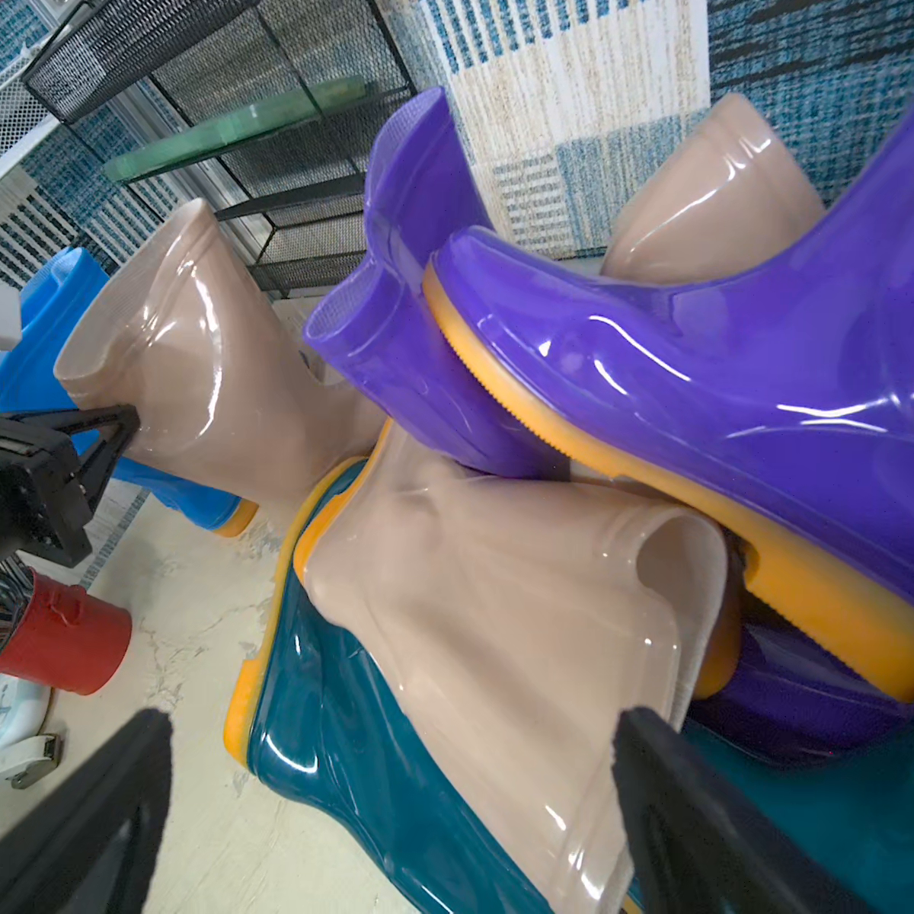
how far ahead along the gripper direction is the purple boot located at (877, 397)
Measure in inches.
about 3.2 in
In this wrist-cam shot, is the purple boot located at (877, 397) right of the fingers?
yes
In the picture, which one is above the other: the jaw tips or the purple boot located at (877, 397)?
the purple boot located at (877, 397)
